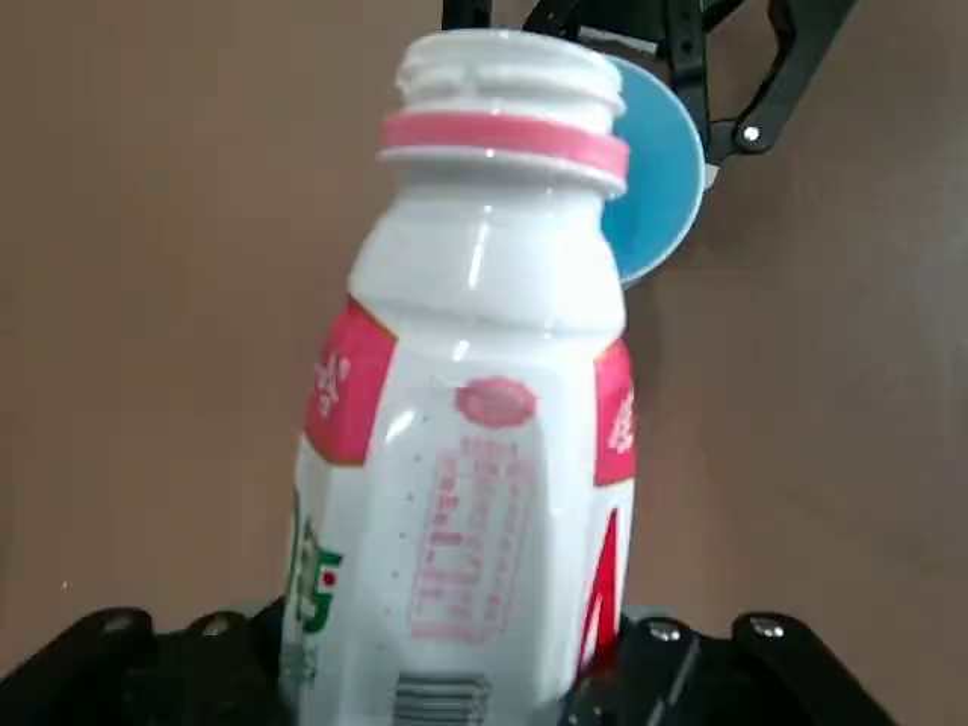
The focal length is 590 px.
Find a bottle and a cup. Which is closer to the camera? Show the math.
Bottle: pixel (484, 456), depth ≈ 8.5 cm
Cup: pixel (663, 168), depth ≈ 18.1 cm
Comparison: 8.5 < 18.1
Closer to the camera: bottle
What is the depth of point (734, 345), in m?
0.247
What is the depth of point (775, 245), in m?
0.254
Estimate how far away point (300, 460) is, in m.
0.093
